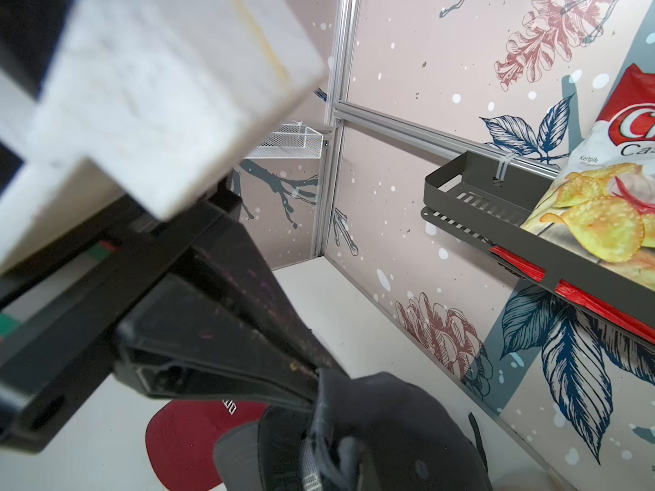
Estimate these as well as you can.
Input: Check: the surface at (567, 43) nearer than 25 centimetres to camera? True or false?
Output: false
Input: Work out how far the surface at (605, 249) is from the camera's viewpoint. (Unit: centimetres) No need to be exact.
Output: about 26 centimetres
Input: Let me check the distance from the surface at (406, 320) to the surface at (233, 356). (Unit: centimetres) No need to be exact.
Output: about 68 centimetres
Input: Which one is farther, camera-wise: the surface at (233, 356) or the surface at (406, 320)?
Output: the surface at (406, 320)
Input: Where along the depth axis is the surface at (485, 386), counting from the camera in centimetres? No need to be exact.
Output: about 56 centimetres
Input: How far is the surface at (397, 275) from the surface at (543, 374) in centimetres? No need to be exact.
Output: about 35 centimetres
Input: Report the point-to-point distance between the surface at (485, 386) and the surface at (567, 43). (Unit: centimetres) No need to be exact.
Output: about 59 centimetres
